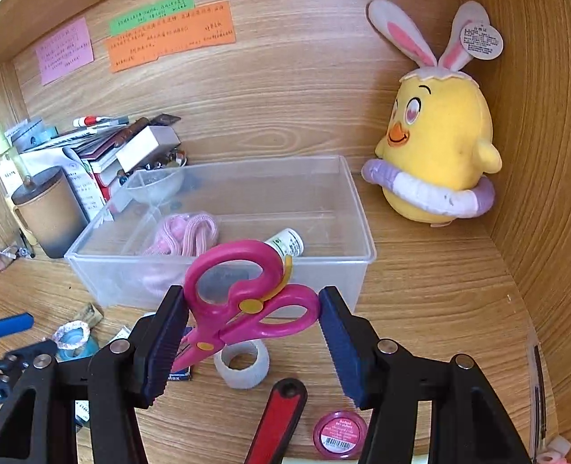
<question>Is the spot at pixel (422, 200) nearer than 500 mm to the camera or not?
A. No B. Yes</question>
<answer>B</answer>
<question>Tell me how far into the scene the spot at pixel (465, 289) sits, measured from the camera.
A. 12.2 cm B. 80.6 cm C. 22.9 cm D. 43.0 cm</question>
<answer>C</answer>
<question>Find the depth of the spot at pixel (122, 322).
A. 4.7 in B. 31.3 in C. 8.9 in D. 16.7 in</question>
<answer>C</answer>
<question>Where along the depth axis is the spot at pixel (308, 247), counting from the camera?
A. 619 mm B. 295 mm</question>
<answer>B</answer>
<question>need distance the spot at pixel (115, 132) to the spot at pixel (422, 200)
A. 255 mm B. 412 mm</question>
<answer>B</answer>
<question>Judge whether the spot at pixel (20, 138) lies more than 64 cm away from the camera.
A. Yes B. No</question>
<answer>B</answer>
